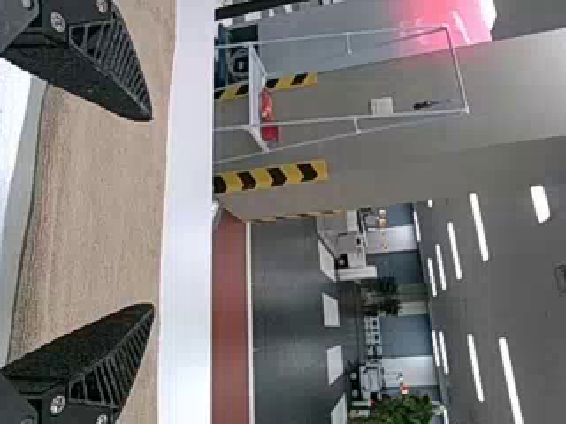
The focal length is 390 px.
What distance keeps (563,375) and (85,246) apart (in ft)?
15.609

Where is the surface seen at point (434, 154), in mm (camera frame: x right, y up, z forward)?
(839, 319, 2080)

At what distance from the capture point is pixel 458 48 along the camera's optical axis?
2211 mm

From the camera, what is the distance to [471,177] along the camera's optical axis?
2.387 meters

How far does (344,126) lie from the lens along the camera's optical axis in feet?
7.436

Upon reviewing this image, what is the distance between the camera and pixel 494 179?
2.444 m

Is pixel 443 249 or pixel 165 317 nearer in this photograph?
pixel 165 317

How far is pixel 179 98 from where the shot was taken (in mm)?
542

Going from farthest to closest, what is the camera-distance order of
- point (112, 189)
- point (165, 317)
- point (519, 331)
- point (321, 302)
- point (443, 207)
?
point (443, 207) → point (321, 302) → point (519, 331) → point (165, 317) → point (112, 189)

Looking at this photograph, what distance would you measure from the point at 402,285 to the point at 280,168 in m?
12.307

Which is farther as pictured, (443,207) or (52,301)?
(443,207)

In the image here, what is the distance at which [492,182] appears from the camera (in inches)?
97.95

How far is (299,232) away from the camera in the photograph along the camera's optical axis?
17.932 feet

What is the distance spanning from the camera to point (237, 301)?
3040 mm

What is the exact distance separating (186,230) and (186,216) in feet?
0.063

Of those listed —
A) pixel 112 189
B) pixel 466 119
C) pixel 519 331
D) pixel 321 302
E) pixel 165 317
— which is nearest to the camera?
pixel 112 189

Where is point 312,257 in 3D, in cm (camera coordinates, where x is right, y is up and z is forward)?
(47.4, -71.8, 612.2)

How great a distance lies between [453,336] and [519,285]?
5526 millimetres

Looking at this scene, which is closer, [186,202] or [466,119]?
[186,202]

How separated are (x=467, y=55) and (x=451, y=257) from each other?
734.9 cm

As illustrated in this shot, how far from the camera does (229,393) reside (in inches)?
105.76

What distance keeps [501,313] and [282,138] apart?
490.6 centimetres

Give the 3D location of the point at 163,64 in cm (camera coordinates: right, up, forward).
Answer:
(-14.4, 18.0, 47.2)
